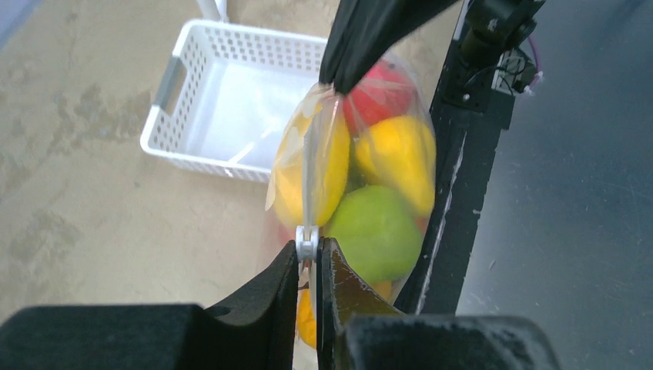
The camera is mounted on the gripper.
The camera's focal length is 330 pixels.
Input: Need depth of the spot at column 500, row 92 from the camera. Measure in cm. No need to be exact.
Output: 53 cm.
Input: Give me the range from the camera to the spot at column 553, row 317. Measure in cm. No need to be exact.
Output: 43 cm.
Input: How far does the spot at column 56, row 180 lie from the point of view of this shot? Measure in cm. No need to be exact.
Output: 48 cm.
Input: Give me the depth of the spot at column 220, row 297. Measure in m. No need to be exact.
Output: 0.44 m.
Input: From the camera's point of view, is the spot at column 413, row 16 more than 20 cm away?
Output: No.
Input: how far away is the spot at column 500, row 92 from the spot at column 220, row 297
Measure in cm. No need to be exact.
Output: 53 cm.
